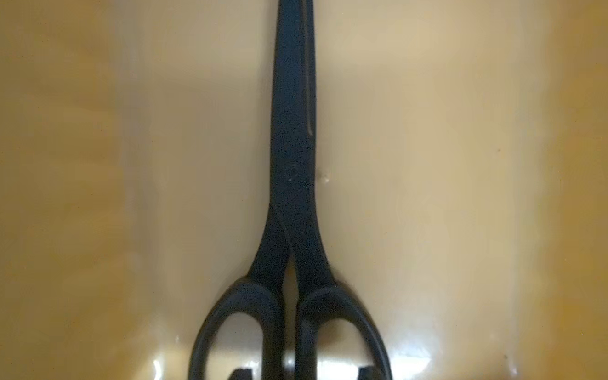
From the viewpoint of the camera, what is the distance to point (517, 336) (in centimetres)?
10.9

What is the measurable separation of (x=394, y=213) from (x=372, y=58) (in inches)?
1.97

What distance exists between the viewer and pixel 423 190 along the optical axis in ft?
0.349

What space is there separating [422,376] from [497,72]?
10.3 cm

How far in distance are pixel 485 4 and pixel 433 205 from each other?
6.3 centimetres

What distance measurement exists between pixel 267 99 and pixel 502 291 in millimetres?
104

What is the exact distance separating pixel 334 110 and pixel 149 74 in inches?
2.64

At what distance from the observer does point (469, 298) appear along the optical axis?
4.28 inches

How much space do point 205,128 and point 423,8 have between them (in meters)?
0.083

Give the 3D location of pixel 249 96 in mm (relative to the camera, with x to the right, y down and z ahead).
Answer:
(-19, -31, 109)

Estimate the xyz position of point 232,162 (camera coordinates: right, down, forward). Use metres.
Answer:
(-0.026, -0.009, 0.112)

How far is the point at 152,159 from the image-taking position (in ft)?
0.372

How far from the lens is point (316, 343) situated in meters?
0.106

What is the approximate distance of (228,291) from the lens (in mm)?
107

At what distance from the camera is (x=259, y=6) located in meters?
0.106

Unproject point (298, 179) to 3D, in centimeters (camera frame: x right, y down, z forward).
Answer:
(-0.2, -0.3, 10.6)

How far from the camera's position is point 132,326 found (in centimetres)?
11.4

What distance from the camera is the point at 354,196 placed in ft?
0.353
